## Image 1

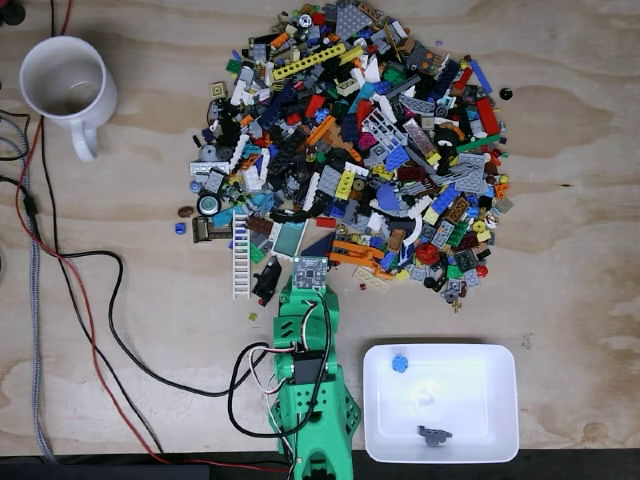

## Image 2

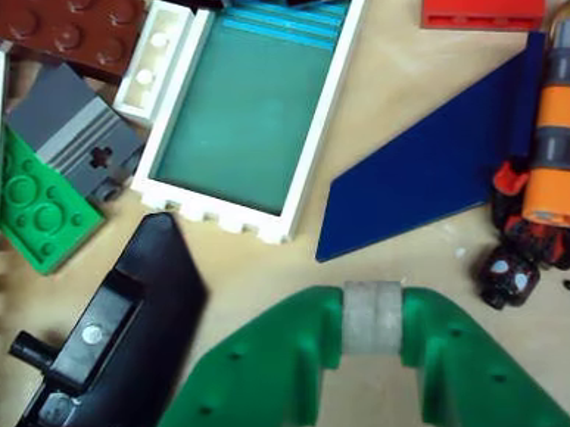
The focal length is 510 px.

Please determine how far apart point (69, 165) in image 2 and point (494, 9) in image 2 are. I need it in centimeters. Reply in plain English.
The Euclidean distance from point (69, 165) in image 2 to point (494, 9) in image 2 measures 8 cm.

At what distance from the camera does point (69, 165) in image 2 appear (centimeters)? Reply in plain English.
The estimated depth of point (69, 165) in image 2 from the camera is 9 cm.

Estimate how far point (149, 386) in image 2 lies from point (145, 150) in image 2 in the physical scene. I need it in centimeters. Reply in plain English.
Going straight from point (145, 150) in image 2 to point (149, 386) in image 2 covers 4 cm.

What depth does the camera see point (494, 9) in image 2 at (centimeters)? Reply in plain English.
Point (494, 9) in image 2 sits 9 cm from the camera.

